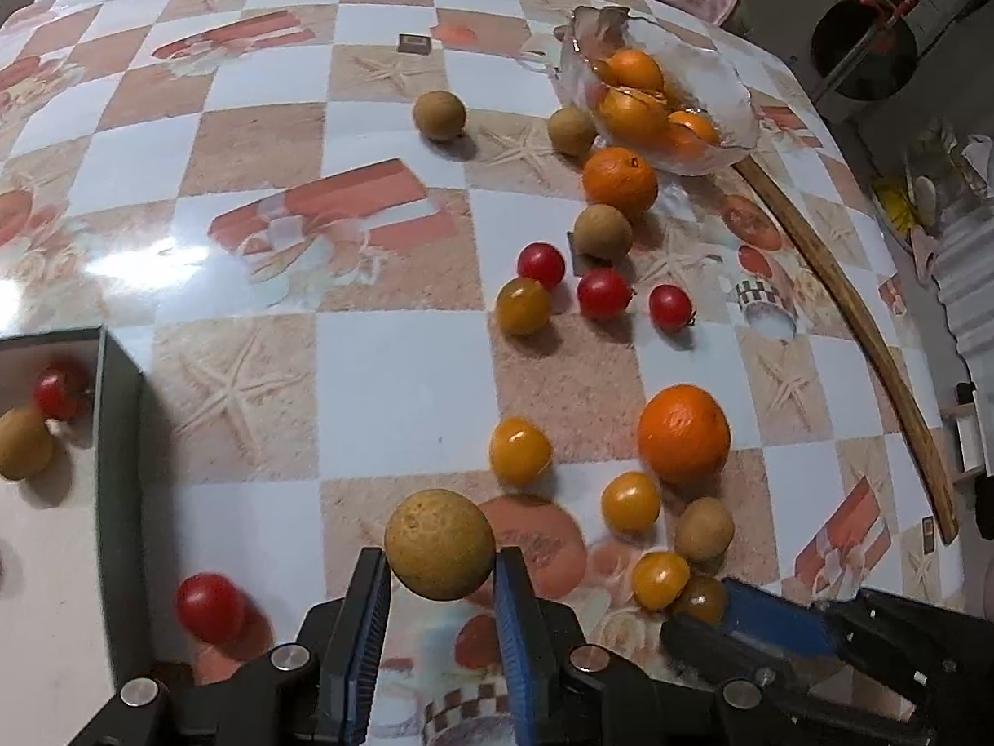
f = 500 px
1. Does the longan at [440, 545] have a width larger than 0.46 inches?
yes
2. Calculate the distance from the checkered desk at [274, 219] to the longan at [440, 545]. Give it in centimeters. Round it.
16 centimeters
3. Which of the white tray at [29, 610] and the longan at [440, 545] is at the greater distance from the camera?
the white tray
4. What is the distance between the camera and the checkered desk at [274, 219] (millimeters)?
191 millimeters
